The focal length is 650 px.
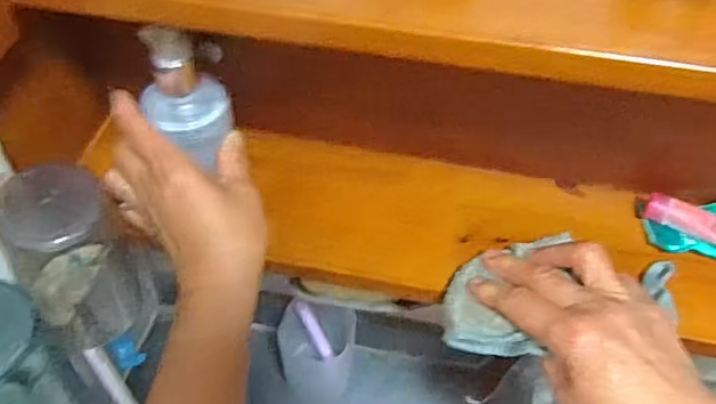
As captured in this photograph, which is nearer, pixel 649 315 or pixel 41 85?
pixel 649 315

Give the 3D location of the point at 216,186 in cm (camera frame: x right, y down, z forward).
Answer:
(-8.2, -0.9, 37.1)

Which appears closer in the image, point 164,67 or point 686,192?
point 164,67

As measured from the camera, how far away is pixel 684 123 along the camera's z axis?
1.510ft

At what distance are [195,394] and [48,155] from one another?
0.206m

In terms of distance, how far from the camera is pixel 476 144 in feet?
1.670

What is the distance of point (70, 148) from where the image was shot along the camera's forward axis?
1.467 ft

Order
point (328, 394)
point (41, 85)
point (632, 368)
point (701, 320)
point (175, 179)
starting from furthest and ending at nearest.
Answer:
point (328, 394) → point (701, 320) → point (41, 85) → point (175, 179) → point (632, 368)

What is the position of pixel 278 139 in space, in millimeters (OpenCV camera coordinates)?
(-60, -47, 491)

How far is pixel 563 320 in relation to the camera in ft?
1.135

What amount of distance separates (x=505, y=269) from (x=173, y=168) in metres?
0.208

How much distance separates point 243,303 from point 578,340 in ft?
0.586

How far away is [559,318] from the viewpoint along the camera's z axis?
1.140ft

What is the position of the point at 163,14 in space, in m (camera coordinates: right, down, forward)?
(-0.095, -0.092, 0.315)

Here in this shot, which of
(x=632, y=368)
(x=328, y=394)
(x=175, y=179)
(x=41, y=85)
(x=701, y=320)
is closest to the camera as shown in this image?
(x=632, y=368)

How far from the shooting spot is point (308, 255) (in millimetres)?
427

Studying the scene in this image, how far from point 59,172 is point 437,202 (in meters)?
0.248

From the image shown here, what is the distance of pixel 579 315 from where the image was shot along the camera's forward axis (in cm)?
34.6

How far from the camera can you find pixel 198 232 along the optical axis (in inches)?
14.15

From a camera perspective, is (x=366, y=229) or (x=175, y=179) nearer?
(x=175, y=179)

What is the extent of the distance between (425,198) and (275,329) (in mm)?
266

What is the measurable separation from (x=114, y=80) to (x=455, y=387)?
466mm

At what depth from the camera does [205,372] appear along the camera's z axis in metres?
0.335
